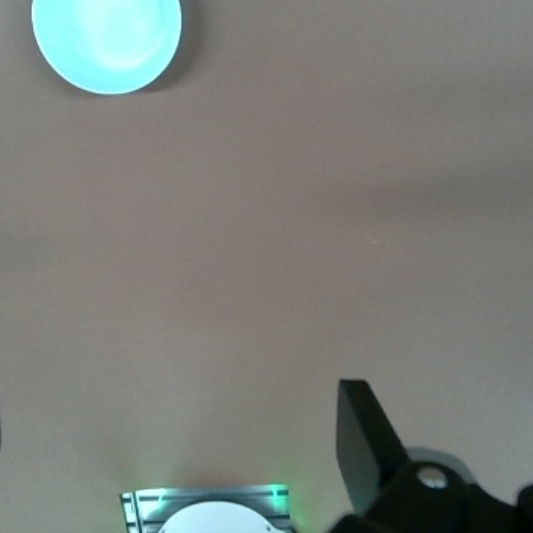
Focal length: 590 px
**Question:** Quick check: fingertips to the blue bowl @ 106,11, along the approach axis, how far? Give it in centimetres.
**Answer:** I'd say 35.8 centimetres.

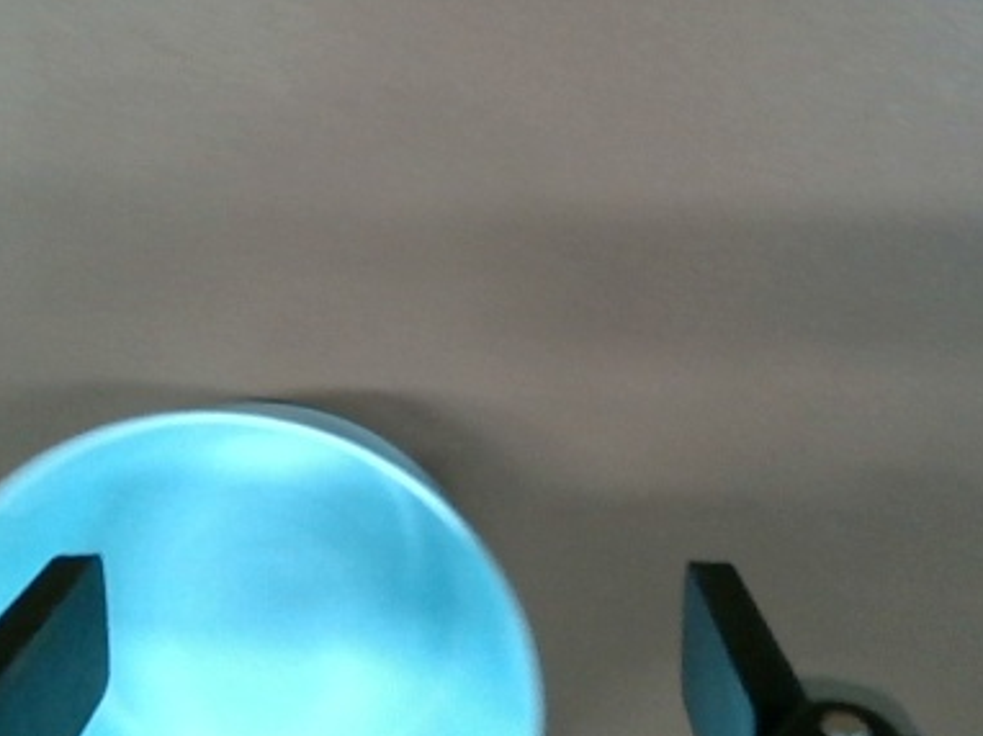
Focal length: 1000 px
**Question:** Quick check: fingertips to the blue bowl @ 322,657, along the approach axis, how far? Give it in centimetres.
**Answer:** I'd say 5.9 centimetres.

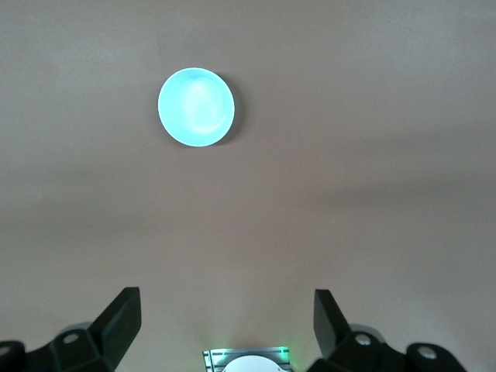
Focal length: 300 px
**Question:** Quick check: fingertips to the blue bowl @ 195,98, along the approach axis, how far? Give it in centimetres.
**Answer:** I'd say 35.8 centimetres.

